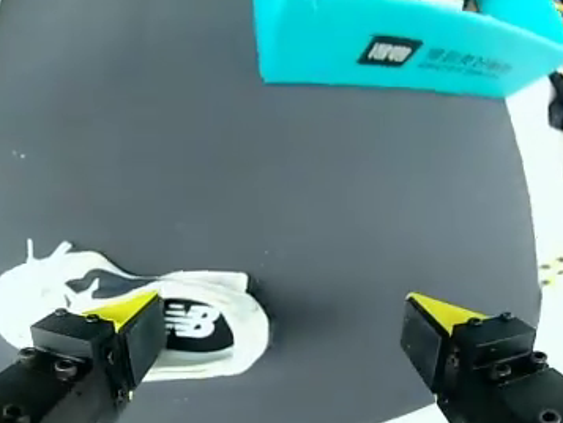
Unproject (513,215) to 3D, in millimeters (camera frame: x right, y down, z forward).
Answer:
(334, 13, 399)

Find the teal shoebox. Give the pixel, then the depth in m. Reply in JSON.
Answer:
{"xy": [410, 52], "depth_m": 0.301}

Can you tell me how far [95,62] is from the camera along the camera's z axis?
32.6 cm

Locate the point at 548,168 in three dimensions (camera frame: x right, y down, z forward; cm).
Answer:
(145.4, -19.9, 138.5)

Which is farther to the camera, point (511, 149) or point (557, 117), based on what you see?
point (557, 117)

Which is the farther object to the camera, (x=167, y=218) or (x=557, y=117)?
(x=557, y=117)

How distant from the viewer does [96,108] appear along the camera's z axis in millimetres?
322

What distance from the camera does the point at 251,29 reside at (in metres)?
0.363

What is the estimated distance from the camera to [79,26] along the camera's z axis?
1.071 ft

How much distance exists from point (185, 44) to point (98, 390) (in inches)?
14.71

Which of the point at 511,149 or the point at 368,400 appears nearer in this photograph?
the point at 368,400

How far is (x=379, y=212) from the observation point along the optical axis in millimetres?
362

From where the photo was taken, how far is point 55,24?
32.0 cm

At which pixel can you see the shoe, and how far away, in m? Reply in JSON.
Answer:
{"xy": [180, 316], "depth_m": 0.277}

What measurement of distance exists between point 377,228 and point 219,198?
173 mm

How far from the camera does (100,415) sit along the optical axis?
6.9cm

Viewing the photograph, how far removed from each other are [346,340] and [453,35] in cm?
33.6

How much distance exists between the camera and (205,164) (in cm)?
33.6

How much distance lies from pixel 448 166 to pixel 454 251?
108mm
